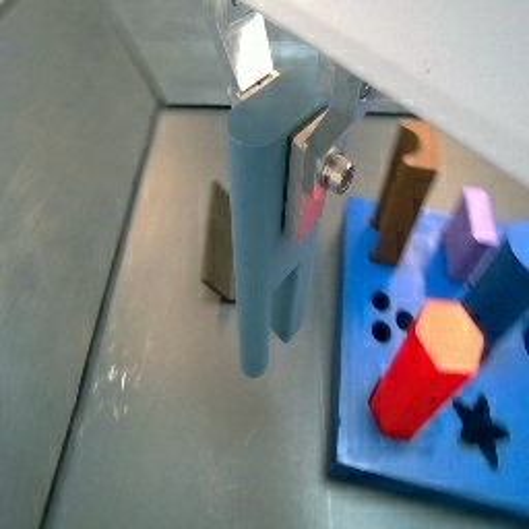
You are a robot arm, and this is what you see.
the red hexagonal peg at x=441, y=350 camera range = 19.0 cm
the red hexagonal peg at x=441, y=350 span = 10.2 cm
